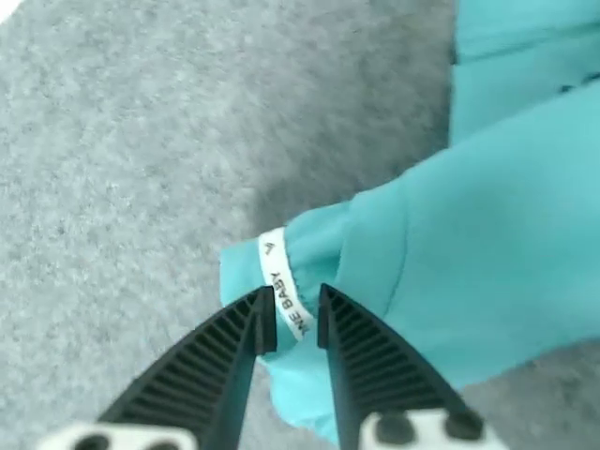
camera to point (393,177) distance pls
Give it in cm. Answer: 19.9 cm
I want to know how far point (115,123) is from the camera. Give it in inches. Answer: 9.2 in
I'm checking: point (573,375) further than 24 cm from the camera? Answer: nope
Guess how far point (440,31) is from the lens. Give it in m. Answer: 0.192 m
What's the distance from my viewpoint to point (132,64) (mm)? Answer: 230 mm
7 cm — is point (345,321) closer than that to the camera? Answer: nope
